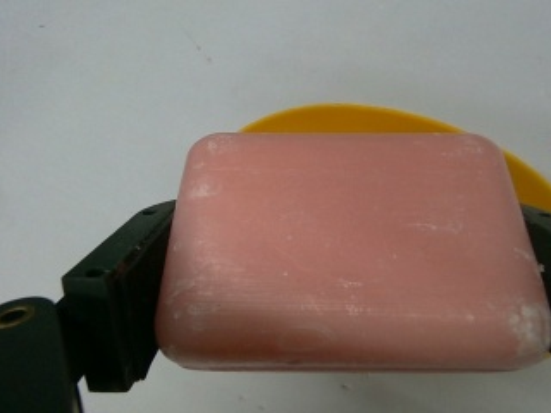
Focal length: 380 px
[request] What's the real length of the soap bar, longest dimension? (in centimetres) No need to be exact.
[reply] 7 centimetres.
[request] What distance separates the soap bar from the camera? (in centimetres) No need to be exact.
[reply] 7 centimetres.
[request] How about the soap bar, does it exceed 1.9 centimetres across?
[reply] Yep.
